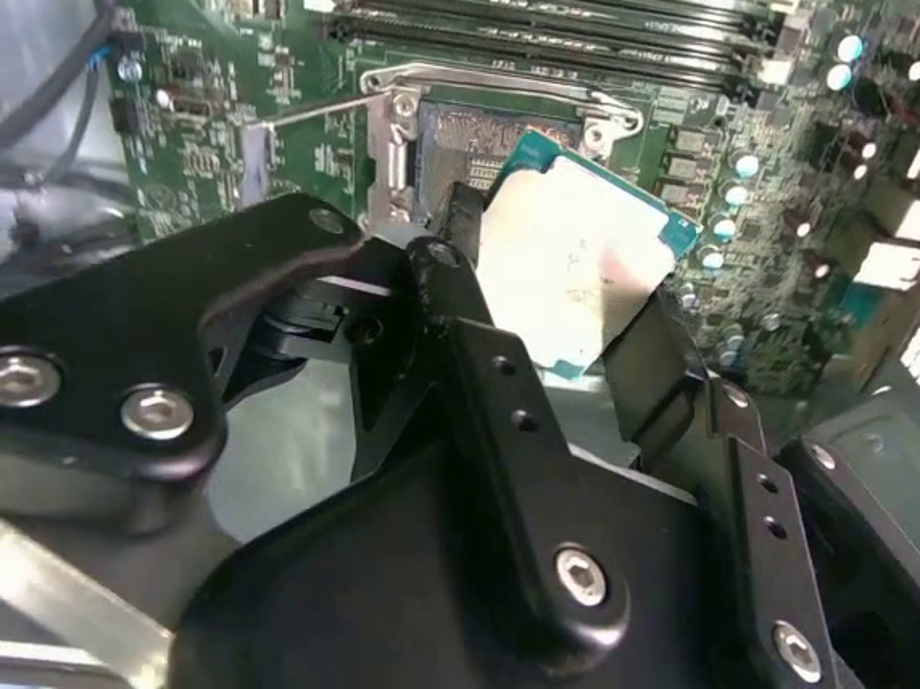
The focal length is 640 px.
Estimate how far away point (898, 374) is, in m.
0.24
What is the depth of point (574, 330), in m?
0.15
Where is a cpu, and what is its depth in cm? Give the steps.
Location: (567, 279)
Edges: (483, 211), (639, 308)
Size in pixels = √((639 - 483)² + (308 - 211)²) = 184 px
Actual size ≈ 4.3 cm
Distance = focal length · actual size / size in pixels = 640 · 4.3 / 184 = 15.0 cm
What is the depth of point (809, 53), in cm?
22.1
